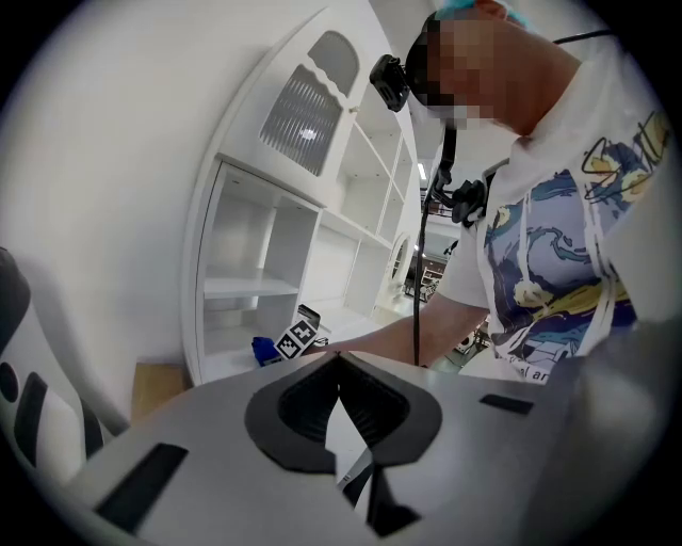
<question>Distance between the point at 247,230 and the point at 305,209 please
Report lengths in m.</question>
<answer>approximately 0.229 meters</answer>
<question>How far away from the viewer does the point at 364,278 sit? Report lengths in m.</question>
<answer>approximately 1.082 meters</answer>
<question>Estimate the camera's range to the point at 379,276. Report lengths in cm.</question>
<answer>approximately 103.7 centimeters</answer>
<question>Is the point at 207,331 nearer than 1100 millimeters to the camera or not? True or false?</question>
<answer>true</answer>
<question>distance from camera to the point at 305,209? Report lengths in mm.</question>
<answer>approximately 428 millimeters</answer>
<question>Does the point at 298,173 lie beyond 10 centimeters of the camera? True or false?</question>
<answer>true</answer>
